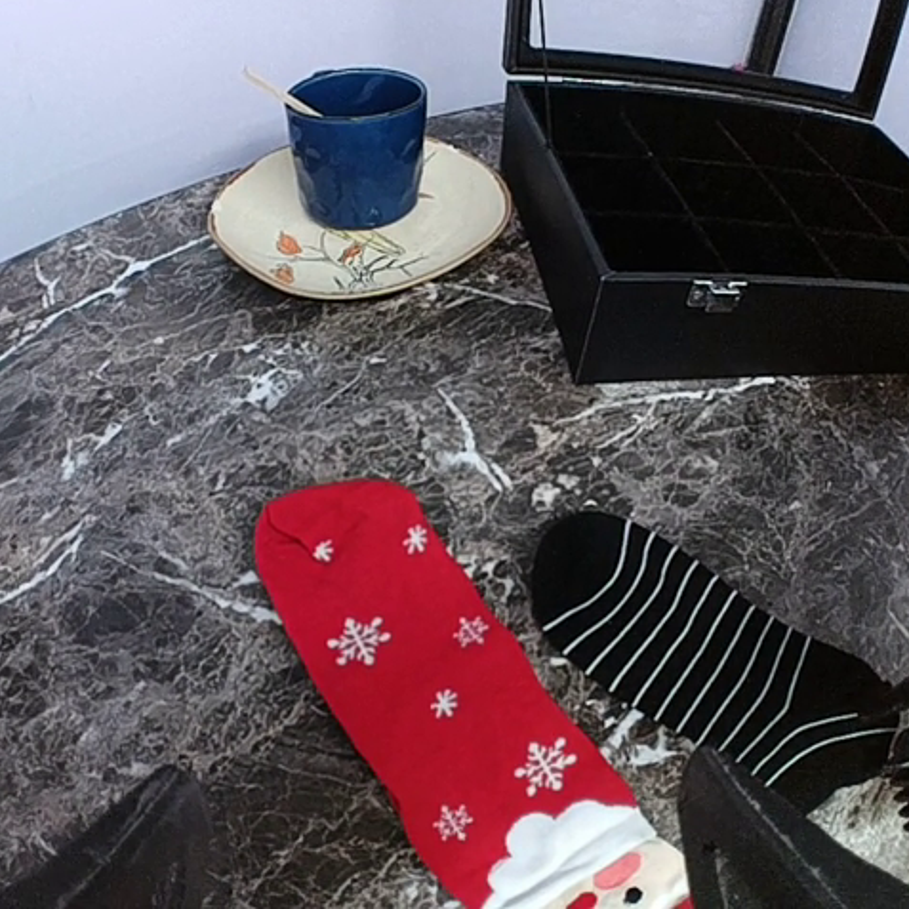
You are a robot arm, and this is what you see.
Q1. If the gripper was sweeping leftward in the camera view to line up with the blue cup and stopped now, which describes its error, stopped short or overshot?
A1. stopped short

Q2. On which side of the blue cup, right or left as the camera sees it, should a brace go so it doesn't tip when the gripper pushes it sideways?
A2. left

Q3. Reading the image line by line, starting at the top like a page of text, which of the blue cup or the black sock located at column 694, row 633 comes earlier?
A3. the blue cup

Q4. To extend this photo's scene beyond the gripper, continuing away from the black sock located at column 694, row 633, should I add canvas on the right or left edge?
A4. left

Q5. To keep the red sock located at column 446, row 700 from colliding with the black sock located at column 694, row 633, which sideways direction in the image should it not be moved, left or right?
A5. right

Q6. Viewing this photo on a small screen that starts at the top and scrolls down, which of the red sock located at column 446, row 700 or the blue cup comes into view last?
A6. the red sock

